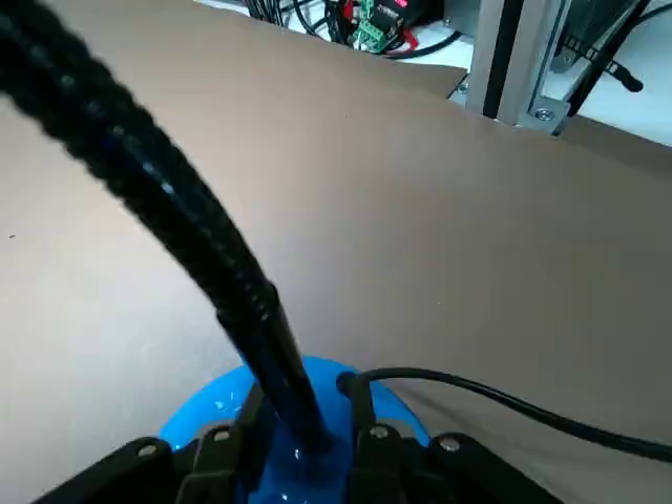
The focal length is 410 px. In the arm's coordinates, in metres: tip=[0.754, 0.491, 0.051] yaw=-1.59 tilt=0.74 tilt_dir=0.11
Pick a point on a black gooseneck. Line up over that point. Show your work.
Black gooseneck: at (275, 352)
Going straight down, the gripper lands at: (315, 396)
Offset right in the image ≈ 0.006 m, ignoring height (the point only appears left of the landing spot because of the viewpoint)
Offset up in the image ≈ -0.015 m, ignoring height (the point only appears above the landing spot because of the viewpoint)
Image right, in the arm's axes = (cos(yaw), sin(yaw)) = (cos(-1.59), sin(-1.59)) = (-0.019, -1.000)
Image up, in the arm's axes = (-sin(yaw), cos(yaw)) = (1.000, -0.019)
Move = offset right * image right + offset up * image up = 0.006 * (-0.019, -1.000) + (-0.015) * (1.000, -0.019) = (-0.015, -0.006) m
Goal = tip + move = (0.754, 0.491) + (-0.015, -0.006) = (0.739, 0.485) m
Distance to move = sqrt((-0.015)^2 + (-0.006)^2) = 0.016 m
Lined up to begin with (within 0.02 m)? 0.016 < 0.02, so yes
